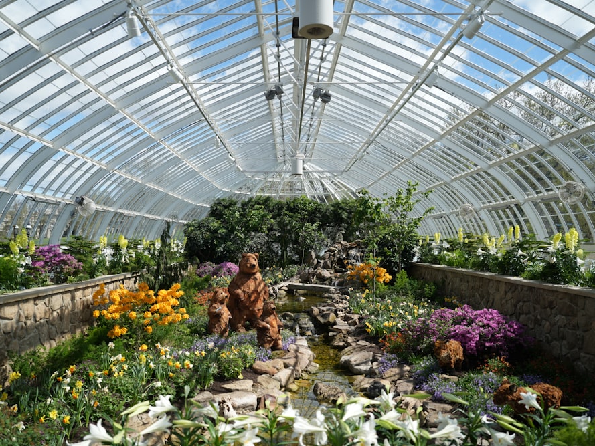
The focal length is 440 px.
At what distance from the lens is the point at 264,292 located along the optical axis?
8191 millimetres

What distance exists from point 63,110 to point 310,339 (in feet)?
29.9

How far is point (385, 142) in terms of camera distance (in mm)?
20037

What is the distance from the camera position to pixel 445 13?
30.3 feet

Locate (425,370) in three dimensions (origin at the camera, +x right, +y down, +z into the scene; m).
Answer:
(1.83, 2.12, 6.40)

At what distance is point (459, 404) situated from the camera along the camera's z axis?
17.2ft

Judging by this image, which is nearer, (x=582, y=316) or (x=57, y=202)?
(x=582, y=316)

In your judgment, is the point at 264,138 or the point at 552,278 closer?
the point at 552,278

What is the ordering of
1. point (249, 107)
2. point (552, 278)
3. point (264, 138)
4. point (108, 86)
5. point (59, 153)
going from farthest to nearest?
1. point (264, 138)
2. point (249, 107)
3. point (59, 153)
4. point (108, 86)
5. point (552, 278)

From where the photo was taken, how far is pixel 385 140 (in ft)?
64.7

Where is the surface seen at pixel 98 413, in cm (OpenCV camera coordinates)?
(-179, 171, 393)

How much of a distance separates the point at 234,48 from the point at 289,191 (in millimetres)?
22250

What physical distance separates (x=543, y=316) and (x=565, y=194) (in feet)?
20.9

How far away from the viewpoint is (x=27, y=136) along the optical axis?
12.0 m

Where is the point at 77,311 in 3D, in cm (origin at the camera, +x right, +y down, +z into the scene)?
(-352, 143, 701)

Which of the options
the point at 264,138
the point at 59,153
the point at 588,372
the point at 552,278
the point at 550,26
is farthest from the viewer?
the point at 264,138

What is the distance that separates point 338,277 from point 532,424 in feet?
45.6

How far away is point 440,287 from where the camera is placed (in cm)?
1106

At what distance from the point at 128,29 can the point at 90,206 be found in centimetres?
586

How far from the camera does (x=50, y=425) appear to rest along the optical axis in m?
3.97

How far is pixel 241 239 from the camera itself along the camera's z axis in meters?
17.3

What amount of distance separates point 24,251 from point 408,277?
10516mm

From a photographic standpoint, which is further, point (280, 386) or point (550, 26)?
point (550, 26)
